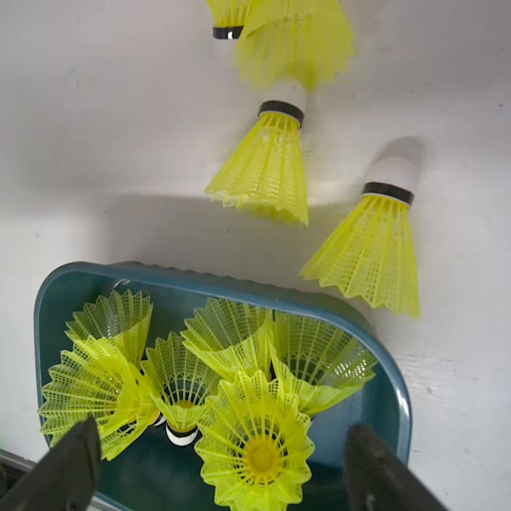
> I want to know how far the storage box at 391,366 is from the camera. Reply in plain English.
Somewhere near 155 mm.
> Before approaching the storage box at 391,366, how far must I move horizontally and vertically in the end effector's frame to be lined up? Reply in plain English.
Move the gripper 81 mm right and 26 mm down.
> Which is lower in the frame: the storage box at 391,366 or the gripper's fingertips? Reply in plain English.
The gripper's fingertips are lower in the frame.
